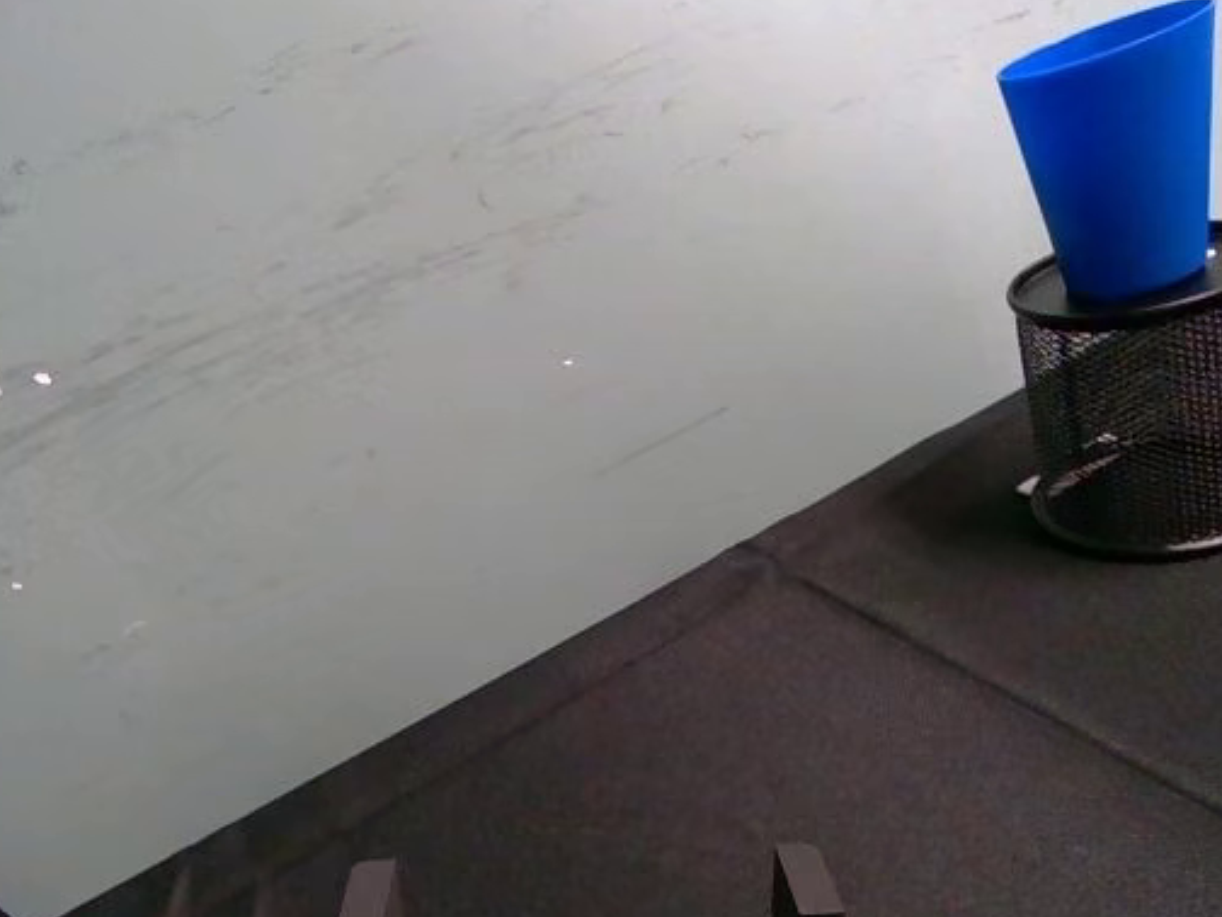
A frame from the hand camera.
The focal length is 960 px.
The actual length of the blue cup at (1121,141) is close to 10 cm.
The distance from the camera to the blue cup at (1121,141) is 30 cm.
